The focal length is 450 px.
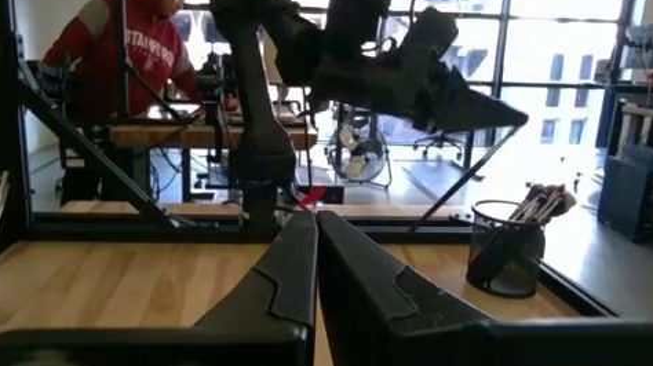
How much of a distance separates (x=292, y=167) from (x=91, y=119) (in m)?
1.421

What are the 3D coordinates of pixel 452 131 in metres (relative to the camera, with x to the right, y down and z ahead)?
(0.115, -0.049, 0.429)

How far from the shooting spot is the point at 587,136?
14.441 ft

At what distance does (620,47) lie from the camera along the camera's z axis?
3.922 meters

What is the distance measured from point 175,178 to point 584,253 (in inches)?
98.70

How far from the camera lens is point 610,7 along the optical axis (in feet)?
14.025

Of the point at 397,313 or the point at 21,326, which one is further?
the point at 21,326

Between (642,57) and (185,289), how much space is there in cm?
425.8

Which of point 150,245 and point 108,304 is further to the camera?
point 150,245

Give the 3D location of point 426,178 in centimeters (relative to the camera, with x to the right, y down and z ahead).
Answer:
(85.9, -4.9, 405.5)

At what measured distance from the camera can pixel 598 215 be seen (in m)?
3.463

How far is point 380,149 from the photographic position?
3.961 meters

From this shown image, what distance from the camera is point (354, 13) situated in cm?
43.7

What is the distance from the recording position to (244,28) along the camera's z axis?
0.644 meters

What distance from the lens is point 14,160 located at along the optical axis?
59.4 centimetres

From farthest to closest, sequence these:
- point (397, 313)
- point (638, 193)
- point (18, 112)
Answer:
point (638, 193), point (18, 112), point (397, 313)

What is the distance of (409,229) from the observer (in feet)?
2.428

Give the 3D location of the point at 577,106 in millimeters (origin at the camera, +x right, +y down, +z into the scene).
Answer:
(2330, -722, 4404)

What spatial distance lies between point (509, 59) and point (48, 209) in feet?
14.701

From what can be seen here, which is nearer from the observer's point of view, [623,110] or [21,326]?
[21,326]

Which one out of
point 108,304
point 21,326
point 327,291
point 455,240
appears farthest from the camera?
point 455,240

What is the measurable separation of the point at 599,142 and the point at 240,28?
4.366m

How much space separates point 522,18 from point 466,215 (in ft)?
13.767
